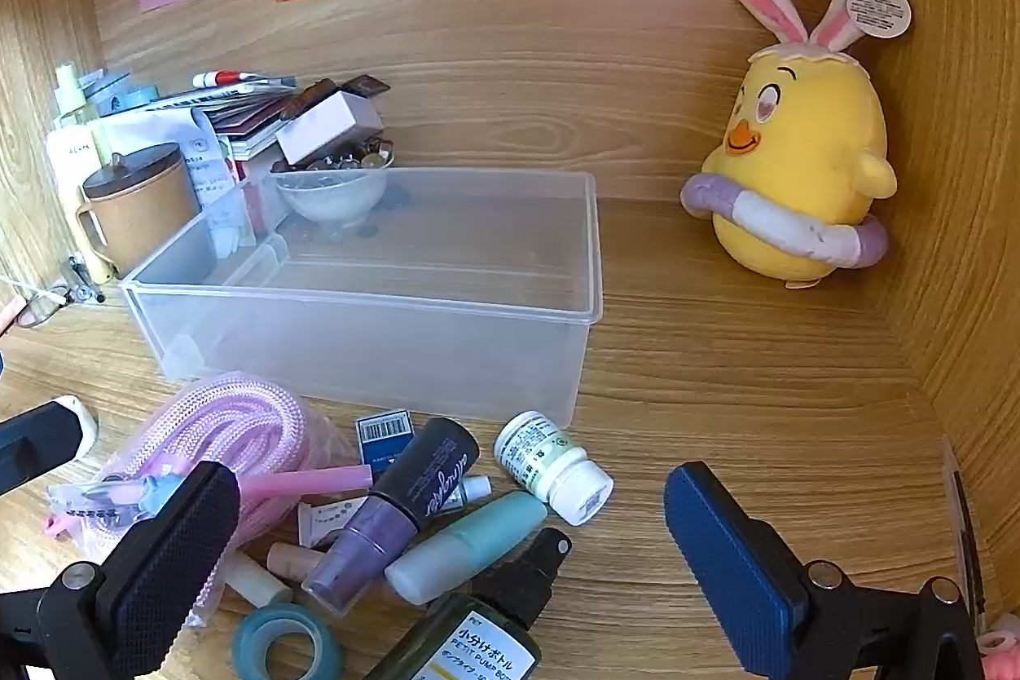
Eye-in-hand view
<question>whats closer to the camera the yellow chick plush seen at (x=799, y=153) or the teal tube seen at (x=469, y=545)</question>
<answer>teal tube</answer>
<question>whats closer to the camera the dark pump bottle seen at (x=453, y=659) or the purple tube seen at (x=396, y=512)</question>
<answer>dark pump bottle</answer>
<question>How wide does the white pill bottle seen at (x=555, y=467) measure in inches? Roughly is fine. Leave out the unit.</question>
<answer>1</answer>
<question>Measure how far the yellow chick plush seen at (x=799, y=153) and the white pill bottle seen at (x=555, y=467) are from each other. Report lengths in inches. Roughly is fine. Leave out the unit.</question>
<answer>10</answer>
